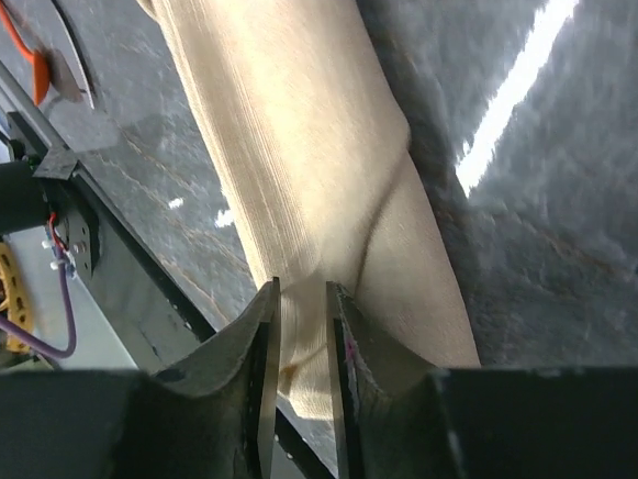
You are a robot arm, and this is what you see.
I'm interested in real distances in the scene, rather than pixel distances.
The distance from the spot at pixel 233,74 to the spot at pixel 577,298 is 130 millimetres.
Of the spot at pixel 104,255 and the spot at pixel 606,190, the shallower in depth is the spot at pixel 606,190.
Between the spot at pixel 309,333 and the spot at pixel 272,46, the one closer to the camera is the spot at pixel 272,46.
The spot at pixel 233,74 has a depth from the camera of 155 millimetres.
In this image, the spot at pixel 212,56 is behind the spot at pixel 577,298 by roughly 49 millimetres.
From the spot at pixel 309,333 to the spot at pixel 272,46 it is 100 millimetres.
